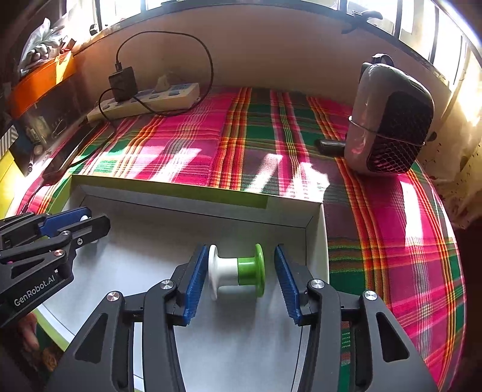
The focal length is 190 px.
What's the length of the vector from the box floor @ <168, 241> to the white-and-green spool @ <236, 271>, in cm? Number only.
6.5

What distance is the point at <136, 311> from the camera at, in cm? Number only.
6.2

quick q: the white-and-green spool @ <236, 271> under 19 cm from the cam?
Yes.

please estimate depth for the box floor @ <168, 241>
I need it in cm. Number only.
13.6

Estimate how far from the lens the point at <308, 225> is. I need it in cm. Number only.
13.3

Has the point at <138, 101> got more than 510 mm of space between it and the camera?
No.

